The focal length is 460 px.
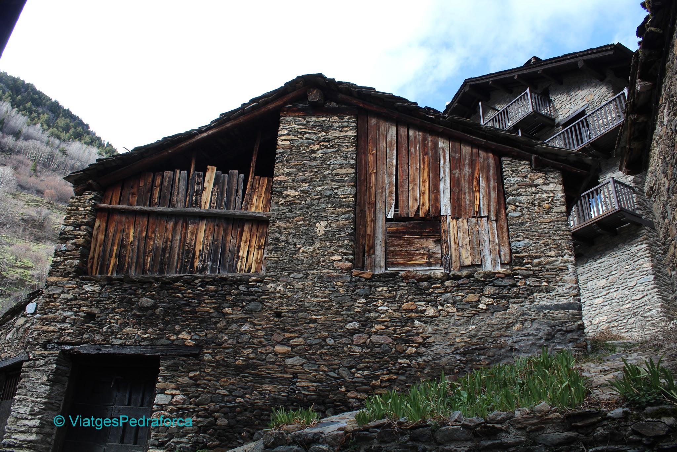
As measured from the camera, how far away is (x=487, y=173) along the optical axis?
25.9 feet

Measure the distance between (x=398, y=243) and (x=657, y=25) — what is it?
4.43m

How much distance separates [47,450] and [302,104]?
277 inches

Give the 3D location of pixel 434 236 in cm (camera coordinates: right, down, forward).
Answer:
(161, 18, 767)

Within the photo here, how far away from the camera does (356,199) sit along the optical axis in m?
8.06

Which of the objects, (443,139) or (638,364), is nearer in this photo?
(638,364)

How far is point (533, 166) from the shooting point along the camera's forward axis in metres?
7.66

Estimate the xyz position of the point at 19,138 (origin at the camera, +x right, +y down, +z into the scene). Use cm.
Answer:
(-2792, -764, 4012)

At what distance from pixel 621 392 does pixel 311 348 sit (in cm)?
416

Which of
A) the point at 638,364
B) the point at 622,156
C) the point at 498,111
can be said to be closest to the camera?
the point at 638,364

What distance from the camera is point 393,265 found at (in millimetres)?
7598

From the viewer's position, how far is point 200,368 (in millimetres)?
6996

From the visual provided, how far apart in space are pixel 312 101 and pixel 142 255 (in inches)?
163

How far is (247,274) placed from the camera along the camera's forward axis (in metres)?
7.63

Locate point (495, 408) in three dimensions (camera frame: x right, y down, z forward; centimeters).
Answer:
(159, 186, 467)

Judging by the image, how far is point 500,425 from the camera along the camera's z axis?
4.38 meters

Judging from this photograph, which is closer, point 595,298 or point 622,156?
point 622,156

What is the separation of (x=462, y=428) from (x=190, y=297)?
4773 mm

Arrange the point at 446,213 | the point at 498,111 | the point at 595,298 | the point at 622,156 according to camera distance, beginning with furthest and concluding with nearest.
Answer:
1. the point at 498,111
2. the point at 595,298
3. the point at 446,213
4. the point at 622,156

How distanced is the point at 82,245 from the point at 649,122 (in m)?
8.67

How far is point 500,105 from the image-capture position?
19984mm

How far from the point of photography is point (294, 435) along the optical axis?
17.4ft

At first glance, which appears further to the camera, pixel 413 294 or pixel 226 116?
pixel 226 116
